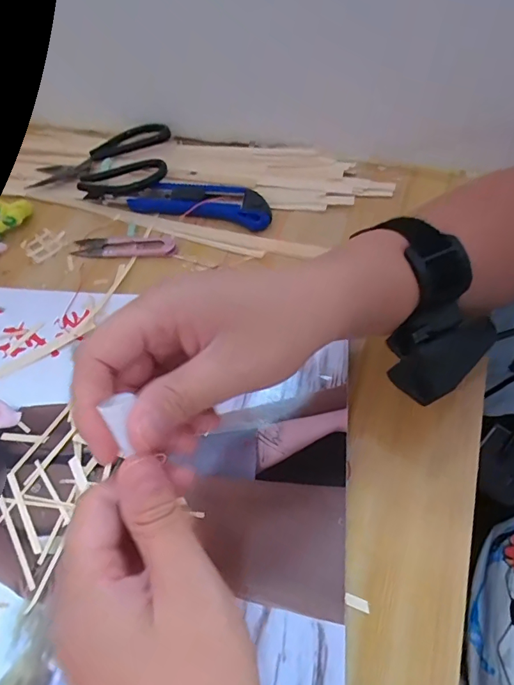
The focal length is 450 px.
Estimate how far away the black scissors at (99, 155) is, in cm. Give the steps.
Opposite edges: (30, 188), (168, 127)
Physical span across the view: about 15.4 cm
Span in pixels = sqrt((168 - 30)^2 + (188 - 127)^2) = 151 px
Distance = focal length * physical span / span in pixels = 450 * 15.4 / 151 = 45.9 cm
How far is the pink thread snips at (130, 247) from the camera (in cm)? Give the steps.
Opposite edges: (76, 247), (176, 247)
Physical span across the view: about 9.2 cm
Span in pixels = 176 - 76 = 100 px
Distance = focal length * physical span / span in pixels = 450 * 9.2 / 100 = 41.4 cm
